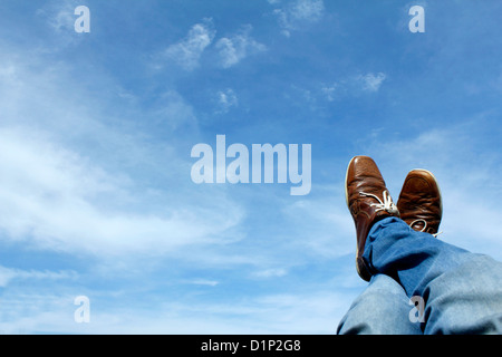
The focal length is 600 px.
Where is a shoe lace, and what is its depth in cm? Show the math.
Position in the image: (383, 204)
Edges: (359, 192), (398, 211)
Size in the image = sqrt((398 - 359)**2 + (211 - 192)**2) = 43 px
True size ~ 9.8 cm
Distance = focal length * true size / size in the image = 600 * 9.8 / 43 = 136.7 cm
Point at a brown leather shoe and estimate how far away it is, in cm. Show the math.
Position in the image: (366, 203)
Edges: (366, 156), (367, 280)
Size in the image = sqrt((367 - 366)**2 + (280 - 156)**2) = 124 px
True size ~ 29.8 cm
Distance = focal length * true size / size in the image = 600 * 29.8 / 124 = 144.2 cm
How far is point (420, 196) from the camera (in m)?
1.547
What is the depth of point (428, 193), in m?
1.540
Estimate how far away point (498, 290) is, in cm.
86.9
